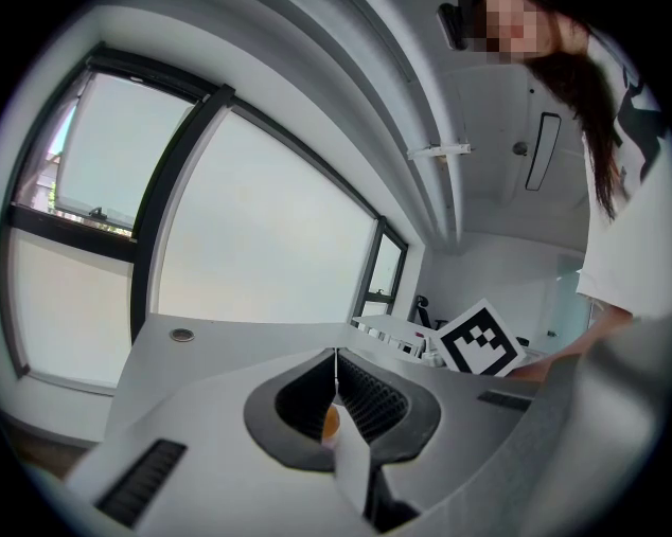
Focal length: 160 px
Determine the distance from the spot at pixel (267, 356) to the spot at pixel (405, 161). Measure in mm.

Around 1415 millimetres, point to point.

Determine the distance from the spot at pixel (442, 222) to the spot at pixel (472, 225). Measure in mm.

Around 1405 millimetres, point to point.

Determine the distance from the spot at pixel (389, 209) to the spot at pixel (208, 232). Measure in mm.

Around 1399 millimetres, point to point.

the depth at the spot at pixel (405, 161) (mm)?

Close to 1021 millimetres.

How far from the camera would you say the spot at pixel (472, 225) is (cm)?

Roughly 233.3 centimetres from the viewpoint.

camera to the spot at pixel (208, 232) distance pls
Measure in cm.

It's about 64.9 centimetres away.

